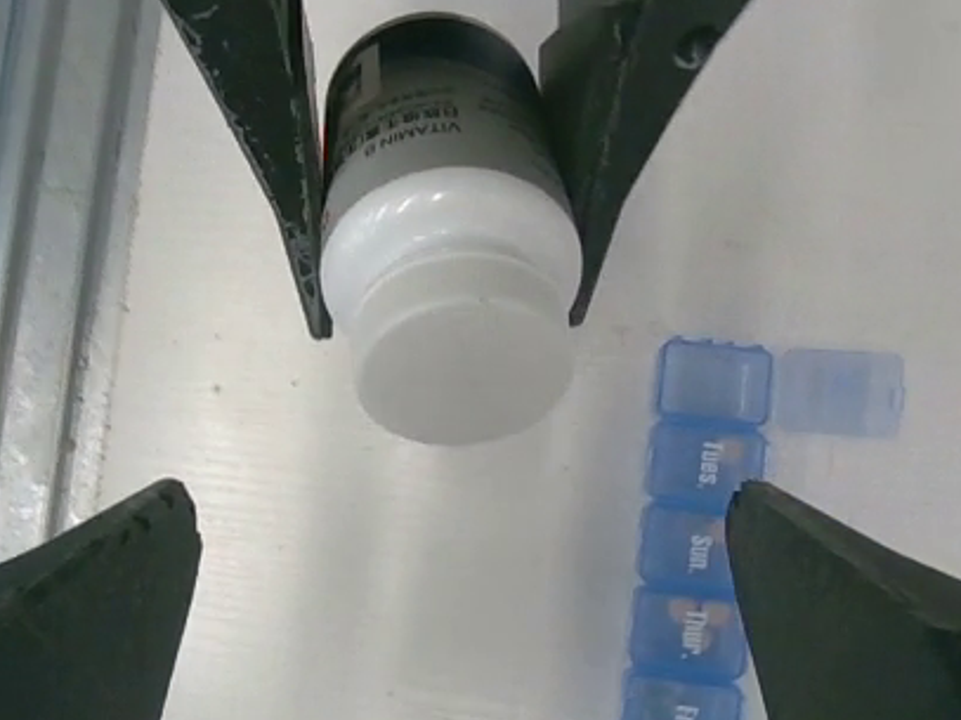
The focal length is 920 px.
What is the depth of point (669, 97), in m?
0.166
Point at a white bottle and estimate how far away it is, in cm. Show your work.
Location: (452, 244)
Opposite edges: (324, 228), (572, 228)
Size in pixels = 572 − 324 = 248 px
Real size ≈ 4.5 cm
Depth = focal length × real size / size in pixels = 920 × 4.5 / 248 = 16.7 cm
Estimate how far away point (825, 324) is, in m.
0.337
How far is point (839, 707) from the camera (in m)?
0.107
